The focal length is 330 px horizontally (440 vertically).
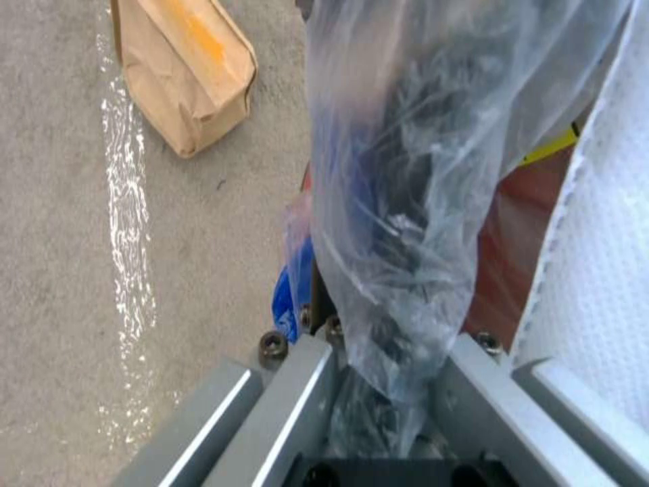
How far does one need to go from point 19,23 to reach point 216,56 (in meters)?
0.221

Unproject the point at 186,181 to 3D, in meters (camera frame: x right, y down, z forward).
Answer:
(-0.172, -0.057, 0.413)

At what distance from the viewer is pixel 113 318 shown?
1.280ft

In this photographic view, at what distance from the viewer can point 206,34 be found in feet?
1.150

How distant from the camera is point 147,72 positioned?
1.198ft

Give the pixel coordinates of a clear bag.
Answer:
[393,169]

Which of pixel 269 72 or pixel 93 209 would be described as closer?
pixel 93 209

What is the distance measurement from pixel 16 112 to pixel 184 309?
9.45 inches

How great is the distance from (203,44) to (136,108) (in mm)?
115

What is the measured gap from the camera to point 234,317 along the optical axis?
434 millimetres

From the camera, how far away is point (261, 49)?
0.439 meters

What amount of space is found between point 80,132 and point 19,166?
0.213 feet

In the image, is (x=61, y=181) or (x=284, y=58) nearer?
(x=61, y=181)

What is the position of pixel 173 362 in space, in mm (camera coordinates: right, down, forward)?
(-189, 112, 412)

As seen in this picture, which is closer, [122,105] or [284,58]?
[122,105]

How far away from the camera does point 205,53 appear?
344mm

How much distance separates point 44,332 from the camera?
369mm

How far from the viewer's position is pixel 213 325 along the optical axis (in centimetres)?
42.6
